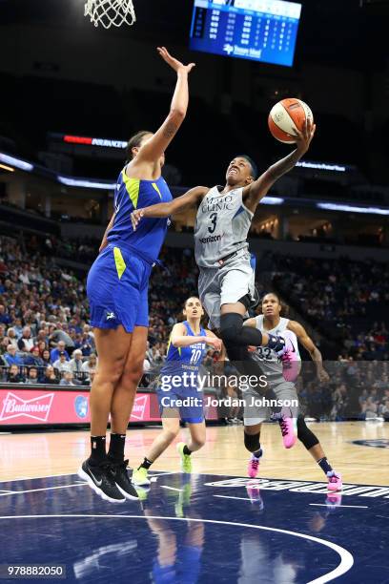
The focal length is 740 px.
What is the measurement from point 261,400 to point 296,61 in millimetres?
35441

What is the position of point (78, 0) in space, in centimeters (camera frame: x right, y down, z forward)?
(-490, -1233, 3152)

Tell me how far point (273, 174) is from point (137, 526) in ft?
9.36

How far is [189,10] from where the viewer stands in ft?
111

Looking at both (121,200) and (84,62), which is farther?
(84,62)

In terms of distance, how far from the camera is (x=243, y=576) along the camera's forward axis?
4160 millimetres

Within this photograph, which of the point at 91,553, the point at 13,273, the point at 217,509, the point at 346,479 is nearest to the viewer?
the point at 91,553

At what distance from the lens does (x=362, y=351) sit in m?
28.5

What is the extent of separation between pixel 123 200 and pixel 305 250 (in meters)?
33.3

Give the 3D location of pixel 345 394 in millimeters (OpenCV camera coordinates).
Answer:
(4975, 3374, 24516)

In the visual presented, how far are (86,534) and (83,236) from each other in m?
29.4

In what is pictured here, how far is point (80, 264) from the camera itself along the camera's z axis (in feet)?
98.7

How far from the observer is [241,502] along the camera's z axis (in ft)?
22.7

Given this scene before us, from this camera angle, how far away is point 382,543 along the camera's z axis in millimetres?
5094

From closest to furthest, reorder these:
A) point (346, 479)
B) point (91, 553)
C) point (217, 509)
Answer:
point (91, 553) → point (217, 509) → point (346, 479)

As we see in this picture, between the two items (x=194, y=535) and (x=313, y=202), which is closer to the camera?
(x=194, y=535)

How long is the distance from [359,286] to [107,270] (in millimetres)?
31449

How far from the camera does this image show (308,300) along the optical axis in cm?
3278

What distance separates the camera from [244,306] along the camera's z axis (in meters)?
6.11

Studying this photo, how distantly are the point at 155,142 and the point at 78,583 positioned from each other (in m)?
2.65

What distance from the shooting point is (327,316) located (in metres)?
32.1

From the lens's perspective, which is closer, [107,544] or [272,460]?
[107,544]

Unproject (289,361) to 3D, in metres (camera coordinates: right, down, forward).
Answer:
(0.97, 0.71, 7.61)
